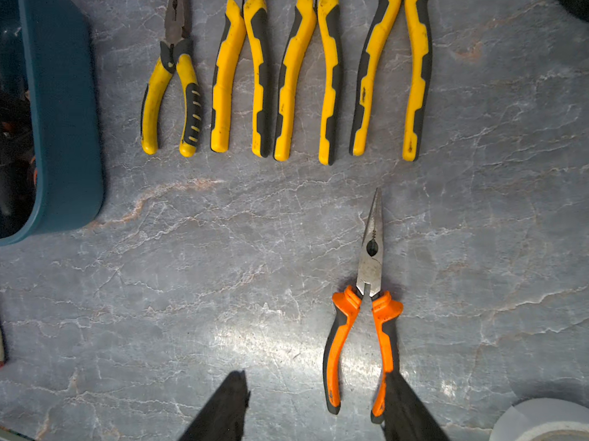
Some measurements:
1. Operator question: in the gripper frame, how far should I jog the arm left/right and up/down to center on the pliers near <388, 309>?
The sideways and vertical offset from the gripper's axis to the pliers near <388, 309> is 5.5 cm right and 5.1 cm down.
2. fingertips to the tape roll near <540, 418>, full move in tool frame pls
Using the gripper's own axes, the move from the fingertips to the tape roll near <540, 418> is 15.0 cm right, 9.7 cm down and 5.2 cm forward.
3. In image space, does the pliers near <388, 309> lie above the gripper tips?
Yes.
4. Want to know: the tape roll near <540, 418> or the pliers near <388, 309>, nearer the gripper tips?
Of the tape roll near <540, 418> and the pliers near <388, 309>, the one the claw is nearest to is the pliers.
